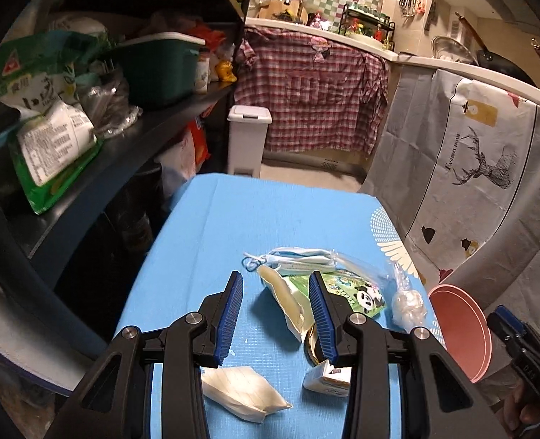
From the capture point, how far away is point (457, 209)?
1.575 feet

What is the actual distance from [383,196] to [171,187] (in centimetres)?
91.7

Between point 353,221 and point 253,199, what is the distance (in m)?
0.216

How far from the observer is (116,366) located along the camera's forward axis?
45 mm

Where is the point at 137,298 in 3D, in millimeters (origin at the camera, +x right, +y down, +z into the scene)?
(-175, 102, 236)

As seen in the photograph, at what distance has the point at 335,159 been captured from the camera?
129.7cm

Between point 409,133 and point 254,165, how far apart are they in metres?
0.751

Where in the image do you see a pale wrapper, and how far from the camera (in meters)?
[284, 300], 0.210 meters

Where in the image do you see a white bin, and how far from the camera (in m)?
(249,142), 0.963 m

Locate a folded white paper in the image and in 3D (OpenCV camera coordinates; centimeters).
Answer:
(244, 389), at (-2.4, 15.4, 15.5)

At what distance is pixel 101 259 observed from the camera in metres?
0.344

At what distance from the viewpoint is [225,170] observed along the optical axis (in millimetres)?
1062

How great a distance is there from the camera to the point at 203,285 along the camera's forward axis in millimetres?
276

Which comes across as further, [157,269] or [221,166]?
[221,166]

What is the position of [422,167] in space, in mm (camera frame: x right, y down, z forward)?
(563, -193, 656)

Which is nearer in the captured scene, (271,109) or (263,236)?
(263,236)

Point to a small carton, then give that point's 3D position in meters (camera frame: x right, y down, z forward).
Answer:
[327,380], at (0.047, 0.137, 0.145)

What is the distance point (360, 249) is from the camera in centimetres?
37.9

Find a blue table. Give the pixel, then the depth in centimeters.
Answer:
(212, 239), 34.2 centimeters

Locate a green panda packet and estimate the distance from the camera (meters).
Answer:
(362, 296), 0.260 meters

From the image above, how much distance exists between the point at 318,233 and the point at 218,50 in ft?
3.279

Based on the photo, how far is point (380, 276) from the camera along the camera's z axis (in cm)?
33.4

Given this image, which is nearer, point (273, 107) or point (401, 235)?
point (401, 235)
